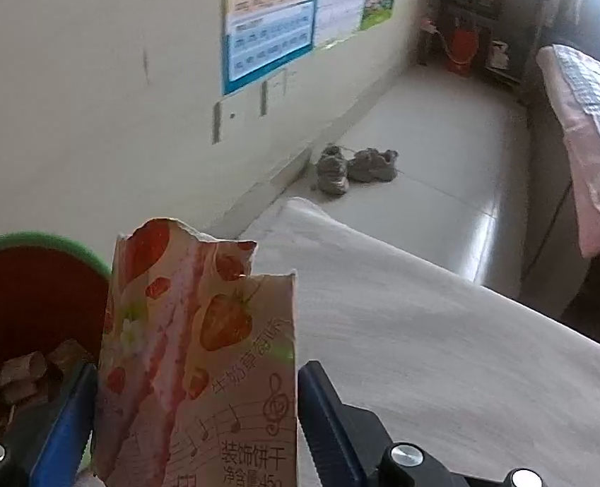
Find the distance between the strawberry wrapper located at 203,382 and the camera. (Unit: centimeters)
About 9.8 cm from the camera.
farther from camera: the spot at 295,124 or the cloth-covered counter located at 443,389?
The spot at 295,124, it's more distant.
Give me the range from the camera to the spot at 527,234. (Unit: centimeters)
119.7 cm from the camera.
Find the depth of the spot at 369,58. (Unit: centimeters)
It's about 151.8 cm away.
